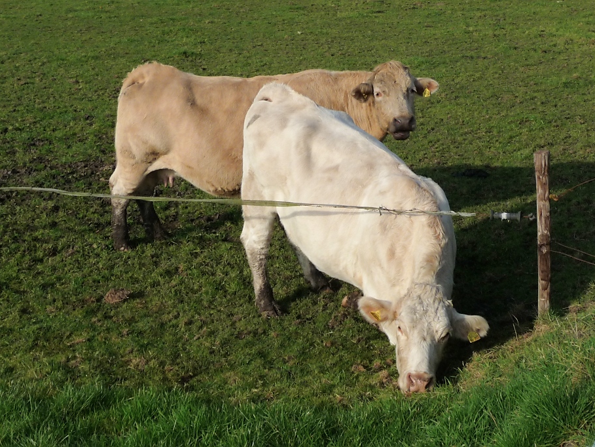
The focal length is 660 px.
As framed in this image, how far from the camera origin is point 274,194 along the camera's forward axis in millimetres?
7091

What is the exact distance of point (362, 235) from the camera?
5.87m

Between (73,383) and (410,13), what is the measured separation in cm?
2199

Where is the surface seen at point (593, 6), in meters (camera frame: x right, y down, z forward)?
(10.72, -7.84, 23.79)

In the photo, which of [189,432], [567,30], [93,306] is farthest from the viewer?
[567,30]

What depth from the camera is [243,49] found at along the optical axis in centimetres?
2023

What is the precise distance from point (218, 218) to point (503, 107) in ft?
24.5

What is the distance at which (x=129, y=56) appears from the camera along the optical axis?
65.0 ft

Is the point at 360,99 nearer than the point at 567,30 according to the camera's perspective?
Yes

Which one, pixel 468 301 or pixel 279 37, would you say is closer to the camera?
pixel 468 301

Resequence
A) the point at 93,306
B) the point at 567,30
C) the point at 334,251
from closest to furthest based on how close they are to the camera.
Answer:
1. the point at 334,251
2. the point at 93,306
3. the point at 567,30

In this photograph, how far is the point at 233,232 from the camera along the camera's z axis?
9547mm

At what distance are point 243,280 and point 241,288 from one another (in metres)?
0.23

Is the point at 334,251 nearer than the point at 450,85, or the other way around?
the point at 334,251

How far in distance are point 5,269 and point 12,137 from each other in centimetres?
560

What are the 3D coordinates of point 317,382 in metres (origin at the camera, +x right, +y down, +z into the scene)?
(0.17, 1.39, 5.81)

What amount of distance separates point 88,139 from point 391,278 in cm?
941

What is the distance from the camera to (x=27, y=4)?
27204mm

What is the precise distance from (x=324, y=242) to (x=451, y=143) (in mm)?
6910

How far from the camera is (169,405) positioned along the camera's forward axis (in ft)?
16.6

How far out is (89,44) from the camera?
831 inches

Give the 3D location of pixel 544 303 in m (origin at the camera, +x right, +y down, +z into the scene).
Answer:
(2.23, 0.72, 5.92)

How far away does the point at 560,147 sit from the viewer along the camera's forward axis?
38.2ft
